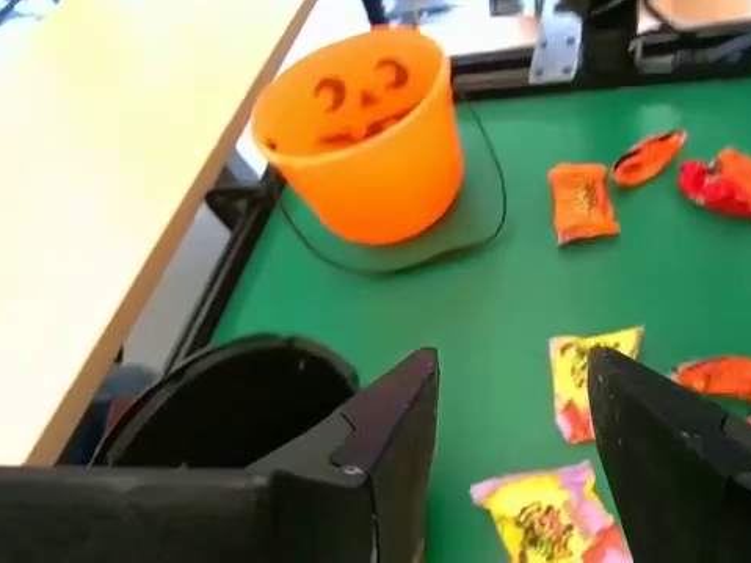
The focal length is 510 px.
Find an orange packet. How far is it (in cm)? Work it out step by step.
Location: (582, 207)
Endpoints: (555, 205), (607, 195)
Apparent size = sqrt((607 - 555)**2 + (205 - 195)**2) = 53 px
Actual size ~ 4.6 cm
Depth = focal length * actual size / apparent size = 510 * 4.6 / 53 = 44.3 cm
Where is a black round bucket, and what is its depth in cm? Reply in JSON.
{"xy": [254, 389], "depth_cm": 32.1}
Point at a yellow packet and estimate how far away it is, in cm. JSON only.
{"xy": [568, 345], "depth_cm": 37.1}
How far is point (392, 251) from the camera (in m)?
0.480
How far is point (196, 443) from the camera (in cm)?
31.8
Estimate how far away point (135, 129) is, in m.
0.701
